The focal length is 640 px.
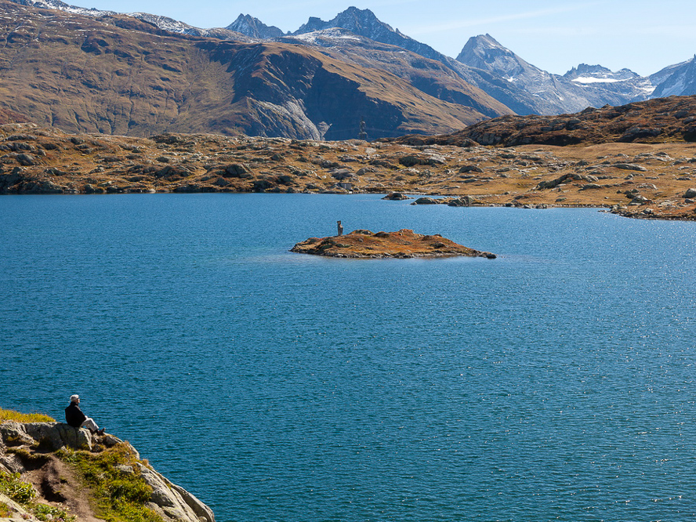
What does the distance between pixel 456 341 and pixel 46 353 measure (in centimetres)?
4178

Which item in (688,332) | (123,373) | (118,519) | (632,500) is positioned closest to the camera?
(118,519)

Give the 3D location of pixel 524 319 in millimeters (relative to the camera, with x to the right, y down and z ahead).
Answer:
(21553, 7143, 77833)

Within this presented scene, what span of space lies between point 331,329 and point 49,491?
45947 mm

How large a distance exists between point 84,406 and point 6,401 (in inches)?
258

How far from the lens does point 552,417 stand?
48.3 m

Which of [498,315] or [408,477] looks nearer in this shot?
[408,477]

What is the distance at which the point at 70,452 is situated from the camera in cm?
3188

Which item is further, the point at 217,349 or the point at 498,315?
the point at 498,315

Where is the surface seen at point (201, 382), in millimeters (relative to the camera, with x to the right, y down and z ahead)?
(-12828, 10588, 55771)

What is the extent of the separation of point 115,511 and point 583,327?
194ft

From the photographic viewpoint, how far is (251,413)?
1937 inches

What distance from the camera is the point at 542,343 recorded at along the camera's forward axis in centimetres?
6746

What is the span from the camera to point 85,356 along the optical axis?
62576mm

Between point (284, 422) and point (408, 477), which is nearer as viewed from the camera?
point (408, 477)

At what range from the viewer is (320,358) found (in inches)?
2466

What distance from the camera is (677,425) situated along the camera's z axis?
4661 centimetres

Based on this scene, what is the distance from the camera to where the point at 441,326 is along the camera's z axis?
74.8 meters

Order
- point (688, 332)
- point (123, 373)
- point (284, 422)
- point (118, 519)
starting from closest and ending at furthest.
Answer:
1. point (118, 519)
2. point (284, 422)
3. point (123, 373)
4. point (688, 332)

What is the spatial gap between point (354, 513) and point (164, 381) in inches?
1027

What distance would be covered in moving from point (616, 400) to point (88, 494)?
40.2 metres

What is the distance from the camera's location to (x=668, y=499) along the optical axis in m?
36.8

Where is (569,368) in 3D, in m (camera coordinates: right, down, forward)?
(20.60, 10.04, 59.37)
